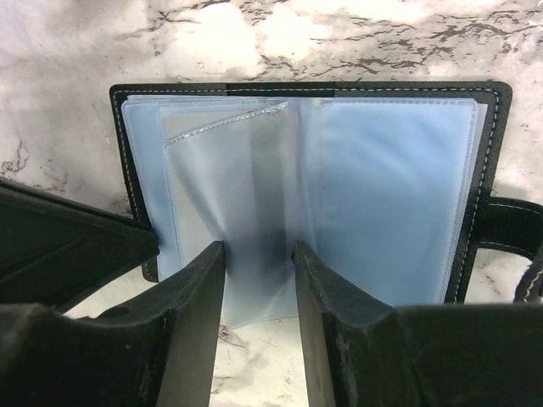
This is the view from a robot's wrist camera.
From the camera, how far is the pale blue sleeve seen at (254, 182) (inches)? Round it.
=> 5in
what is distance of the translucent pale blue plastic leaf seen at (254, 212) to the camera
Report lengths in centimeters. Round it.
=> 14cm
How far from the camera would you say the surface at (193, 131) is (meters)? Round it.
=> 0.13m
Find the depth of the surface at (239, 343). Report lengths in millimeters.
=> 187mm
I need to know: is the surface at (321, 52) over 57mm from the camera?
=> yes
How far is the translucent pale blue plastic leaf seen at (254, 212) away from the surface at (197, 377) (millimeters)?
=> 67mm
